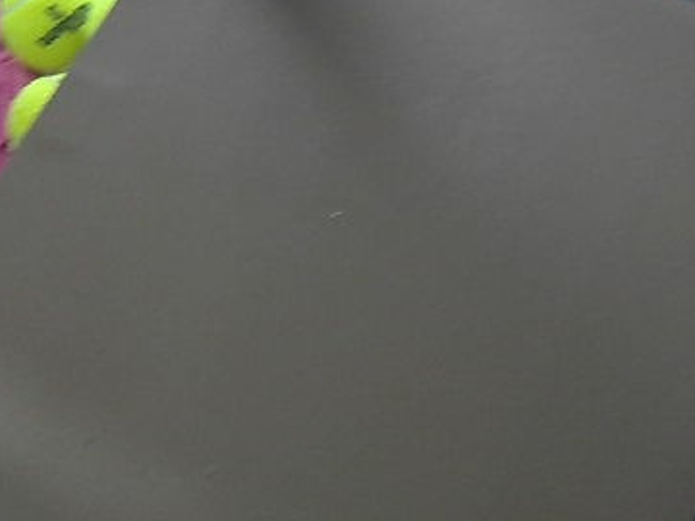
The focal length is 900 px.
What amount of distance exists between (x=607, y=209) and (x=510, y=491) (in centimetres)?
13.1

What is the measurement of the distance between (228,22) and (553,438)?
10.97 inches

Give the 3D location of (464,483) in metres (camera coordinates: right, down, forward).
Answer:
(0.049, 0.094, 0.375)

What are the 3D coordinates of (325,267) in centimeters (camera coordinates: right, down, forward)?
(-1.0, 0.3, 42.7)

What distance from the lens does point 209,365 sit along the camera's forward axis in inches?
16.86

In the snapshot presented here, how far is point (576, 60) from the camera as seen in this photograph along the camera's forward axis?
422mm

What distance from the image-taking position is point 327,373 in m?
0.41

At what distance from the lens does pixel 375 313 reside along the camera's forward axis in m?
0.41

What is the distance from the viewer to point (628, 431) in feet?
1.19

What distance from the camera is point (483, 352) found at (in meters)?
0.39

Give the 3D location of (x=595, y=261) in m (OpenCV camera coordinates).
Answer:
(0.109, 0.000, 0.388)

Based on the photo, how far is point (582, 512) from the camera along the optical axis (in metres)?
0.36

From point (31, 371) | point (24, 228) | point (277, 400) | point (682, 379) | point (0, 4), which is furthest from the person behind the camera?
point (0, 4)

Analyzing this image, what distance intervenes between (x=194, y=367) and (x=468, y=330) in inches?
5.15

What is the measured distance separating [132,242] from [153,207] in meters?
0.02

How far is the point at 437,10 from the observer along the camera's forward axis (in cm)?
45.4

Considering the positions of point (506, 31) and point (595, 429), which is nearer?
point (595, 429)

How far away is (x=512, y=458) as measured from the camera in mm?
372

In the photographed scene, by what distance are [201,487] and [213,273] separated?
101mm

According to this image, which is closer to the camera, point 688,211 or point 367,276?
point 688,211

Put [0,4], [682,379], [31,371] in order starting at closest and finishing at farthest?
[682,379]
[31,371]
[0,4]

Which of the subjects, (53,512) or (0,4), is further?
(0,4)

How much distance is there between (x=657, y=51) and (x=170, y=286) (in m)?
0.26
